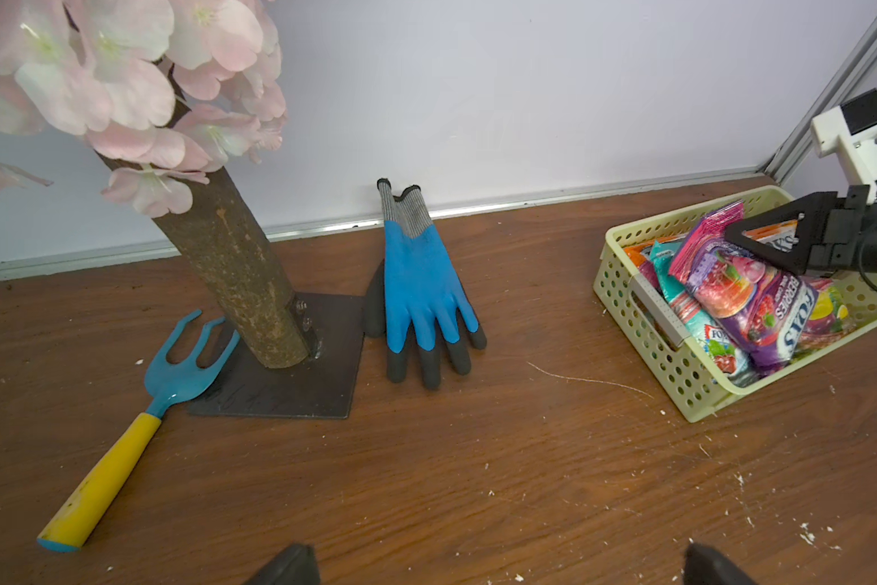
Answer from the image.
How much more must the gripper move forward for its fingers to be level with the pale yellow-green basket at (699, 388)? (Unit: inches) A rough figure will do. about 10 in
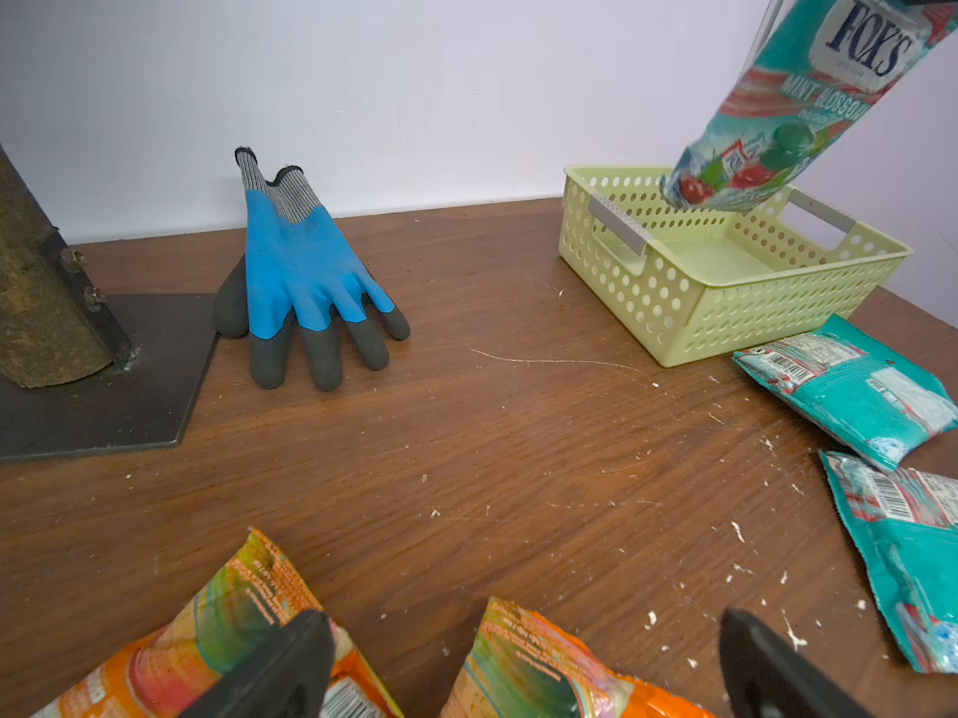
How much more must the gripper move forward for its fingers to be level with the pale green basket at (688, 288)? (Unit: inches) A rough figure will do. about 9 in
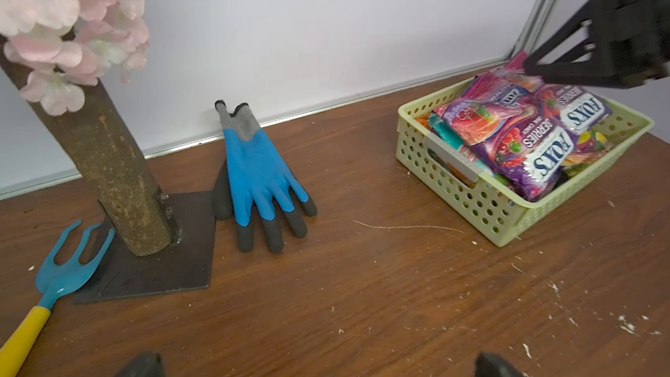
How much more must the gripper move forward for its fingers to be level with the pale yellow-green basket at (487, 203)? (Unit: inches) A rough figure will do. about 11 in
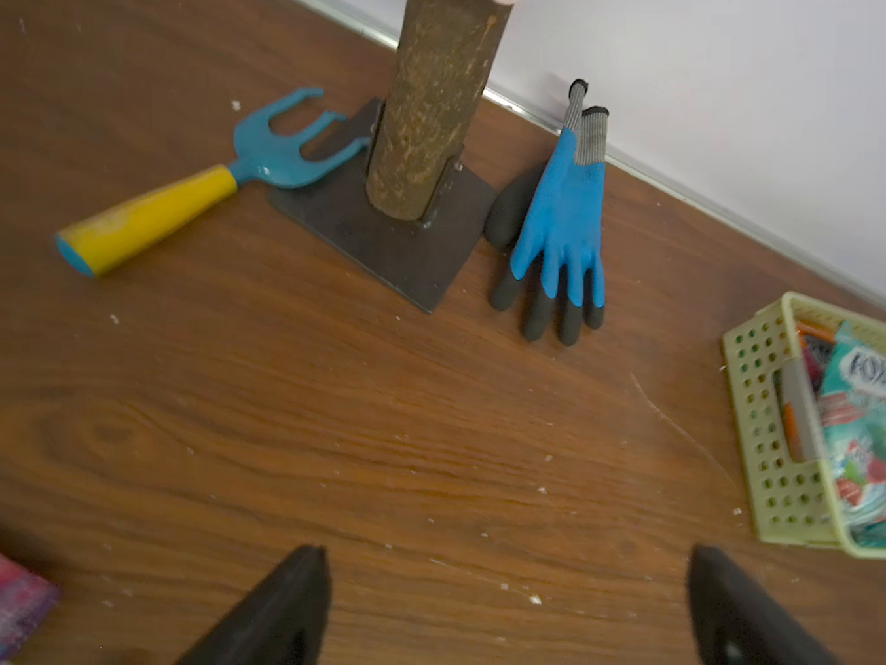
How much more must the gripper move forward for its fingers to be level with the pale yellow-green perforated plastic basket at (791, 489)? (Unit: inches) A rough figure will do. about 8 in
